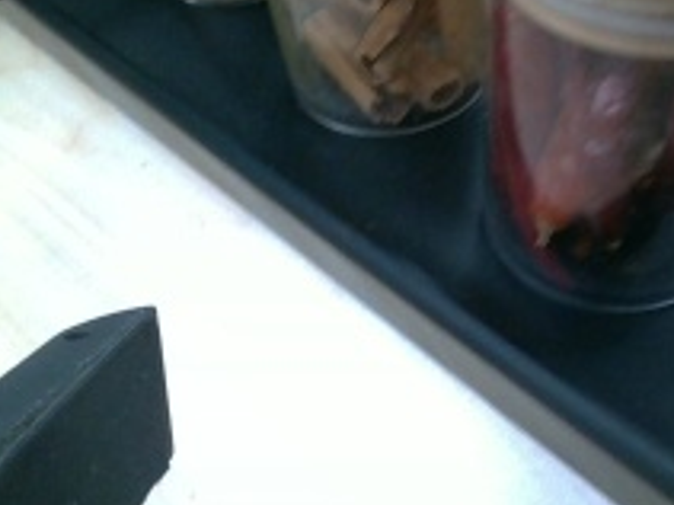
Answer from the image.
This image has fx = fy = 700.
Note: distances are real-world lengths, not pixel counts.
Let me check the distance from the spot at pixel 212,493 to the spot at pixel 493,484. 6.3 cm
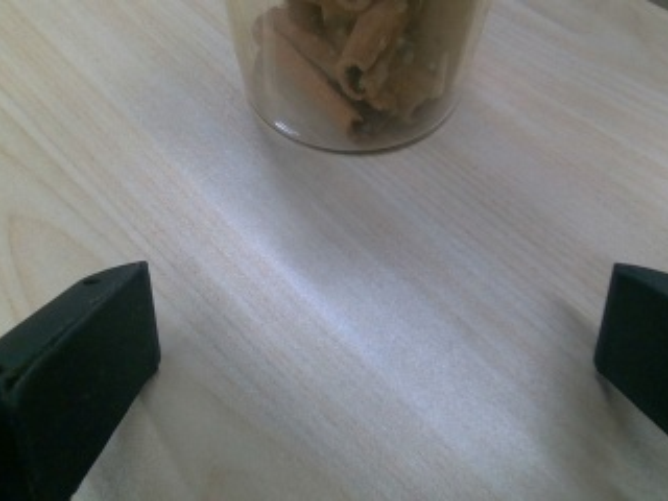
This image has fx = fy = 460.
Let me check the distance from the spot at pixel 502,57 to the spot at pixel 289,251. 9.1 cm
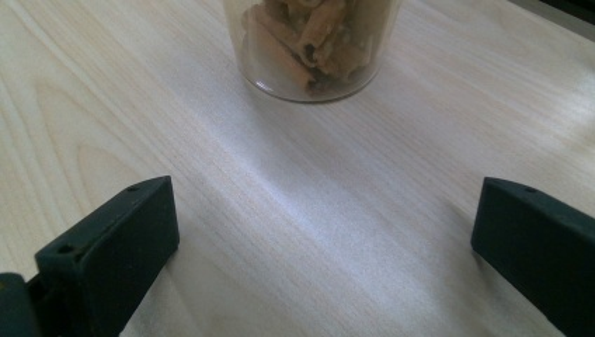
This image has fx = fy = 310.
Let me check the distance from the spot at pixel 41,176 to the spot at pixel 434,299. 13.6 cm
